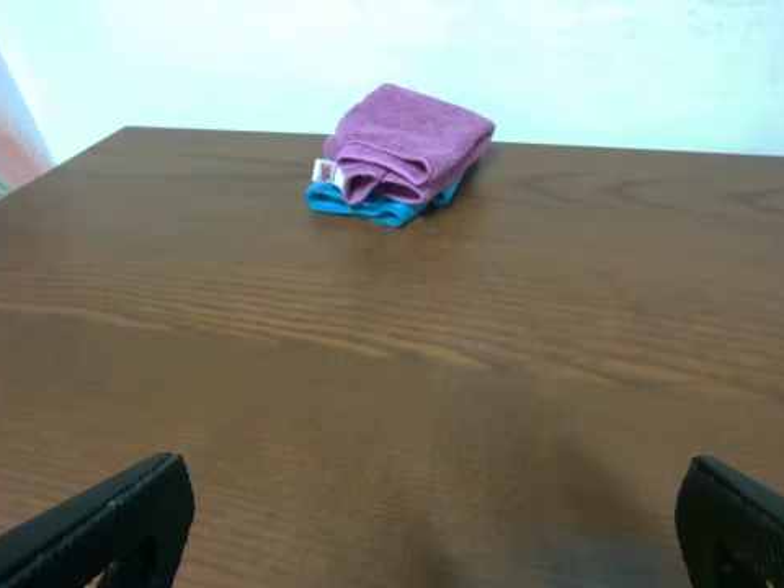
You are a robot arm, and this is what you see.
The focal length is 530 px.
How far in front of the tool tip does the blue cloth at (391, 213) sit along the gripper's pointing direction, ignoring sideways offset? [cm] Number only.
37.8

How far do I need to slide sideways to line up with the blue cloth at (391, 213)? [cm] Number only. Positive means right.
-3.5

